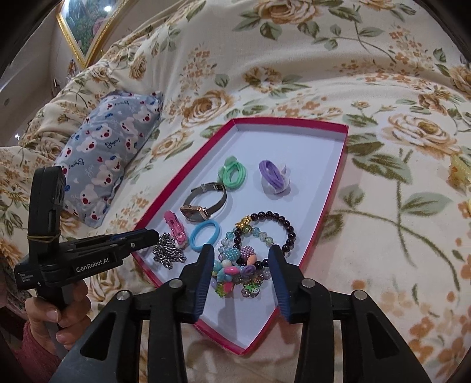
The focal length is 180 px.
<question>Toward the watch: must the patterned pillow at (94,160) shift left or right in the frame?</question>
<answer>Right</answer>
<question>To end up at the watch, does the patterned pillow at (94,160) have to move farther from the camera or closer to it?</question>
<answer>Closer</answer>
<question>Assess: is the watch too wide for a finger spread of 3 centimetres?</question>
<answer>Yes</answer>
